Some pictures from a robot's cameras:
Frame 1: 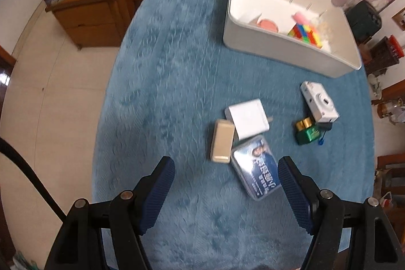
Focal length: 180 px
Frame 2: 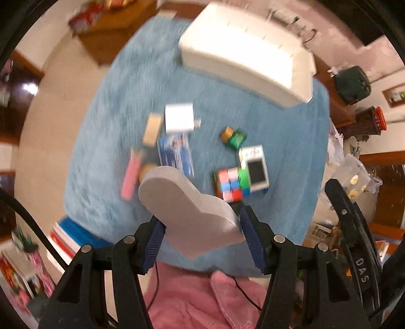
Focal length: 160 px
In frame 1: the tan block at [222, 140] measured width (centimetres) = 2.8
